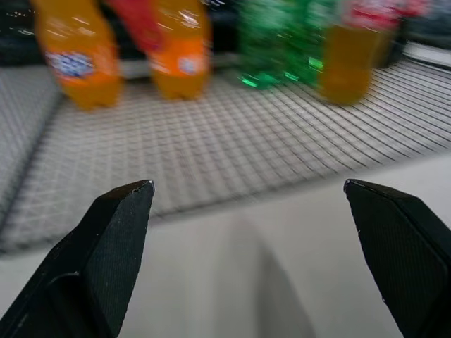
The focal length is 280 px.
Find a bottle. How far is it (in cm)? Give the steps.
Location: (180, 63)
Edges: (158, 48), (209, 51)
Apparent size = sqrt((209 - 158)**2 + (51 - 48)**2) = 51 px
Real size ~ 4.9 cm
Distance from the camera = focal length * real size / apparent size = 280 * 4.9 / 51 = 26.9 cm
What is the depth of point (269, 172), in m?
0.19
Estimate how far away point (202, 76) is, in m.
0.29
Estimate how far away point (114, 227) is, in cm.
7.0
